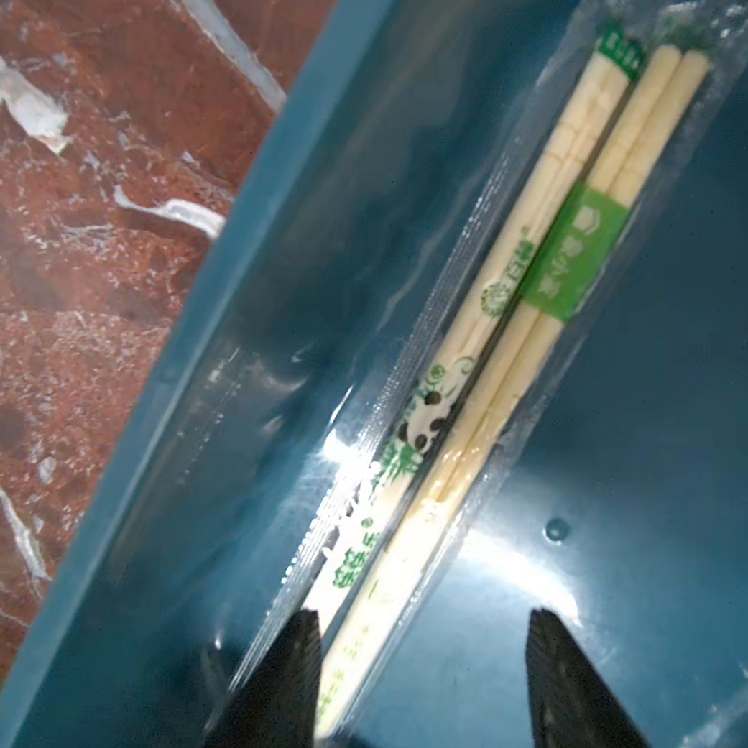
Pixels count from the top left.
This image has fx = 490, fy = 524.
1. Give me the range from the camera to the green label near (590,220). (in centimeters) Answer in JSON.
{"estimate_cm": 10.5}
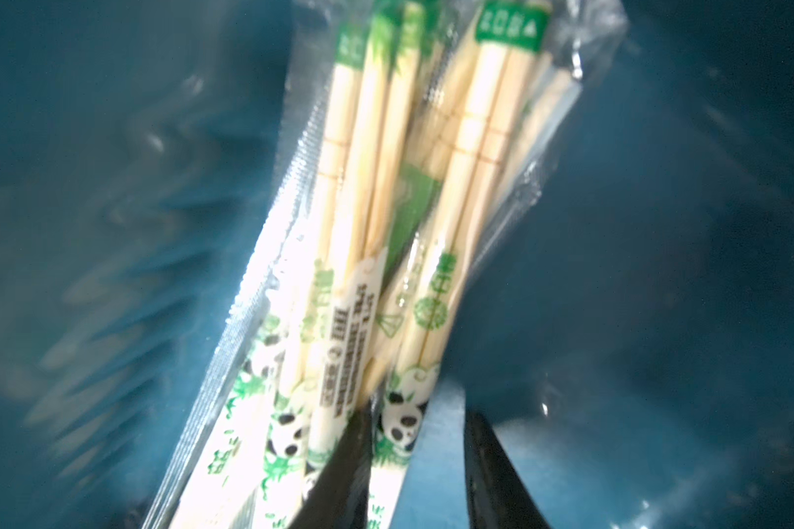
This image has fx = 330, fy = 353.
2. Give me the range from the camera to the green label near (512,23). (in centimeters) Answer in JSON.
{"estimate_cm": 5.7}
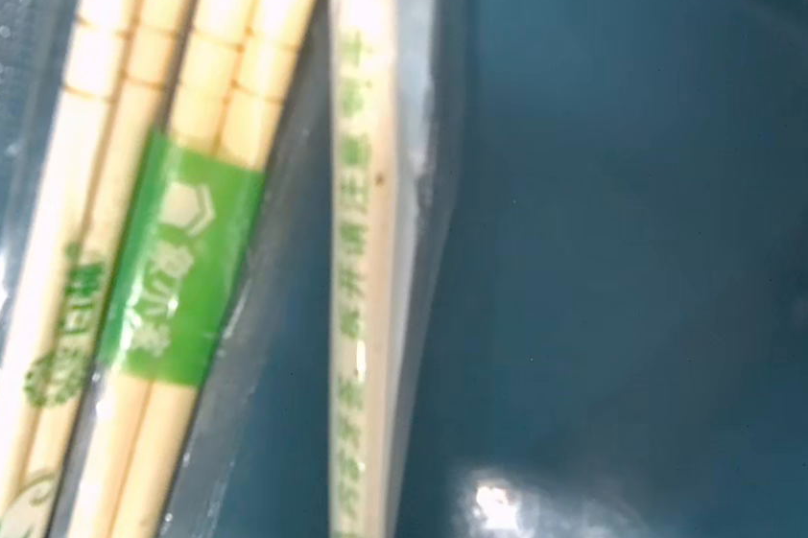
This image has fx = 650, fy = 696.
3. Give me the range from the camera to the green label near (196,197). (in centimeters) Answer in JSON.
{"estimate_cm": 7.0}
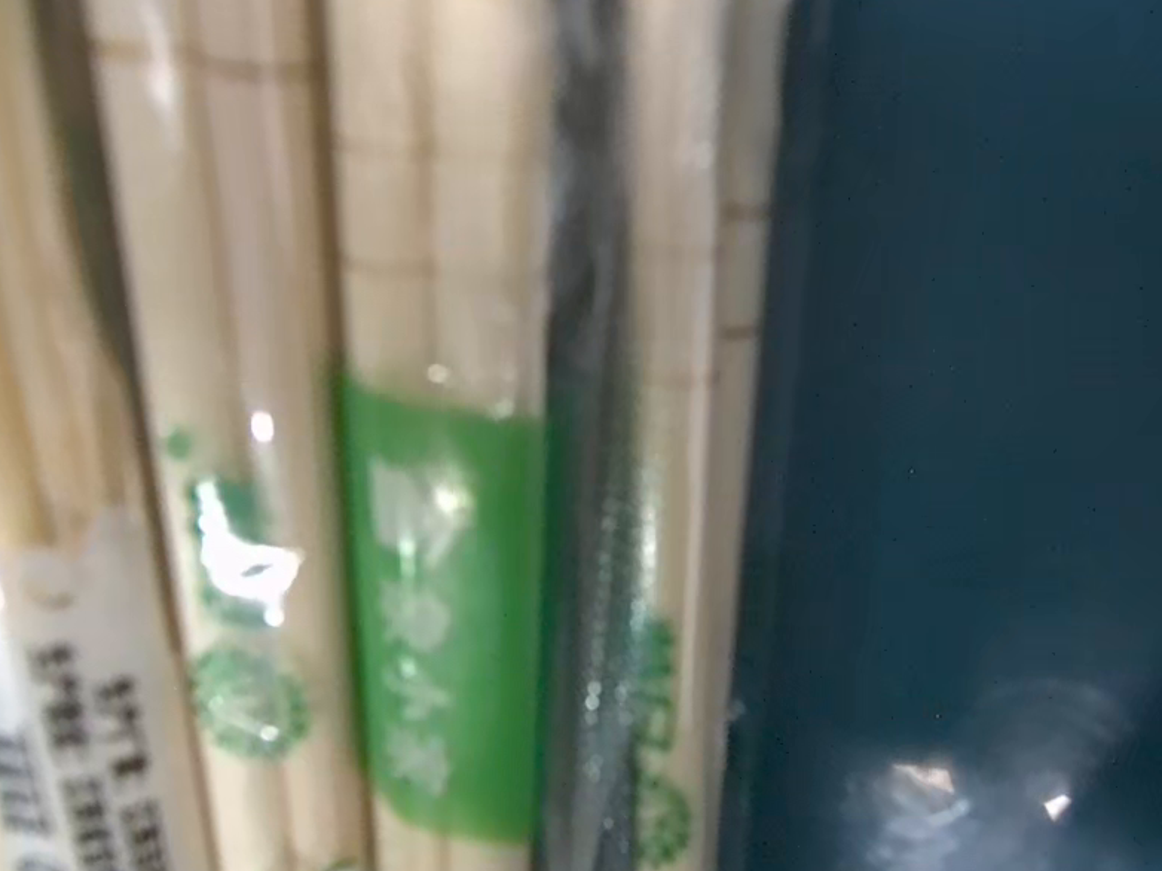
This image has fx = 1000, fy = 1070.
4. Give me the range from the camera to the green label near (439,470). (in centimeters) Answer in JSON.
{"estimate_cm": 5.5}
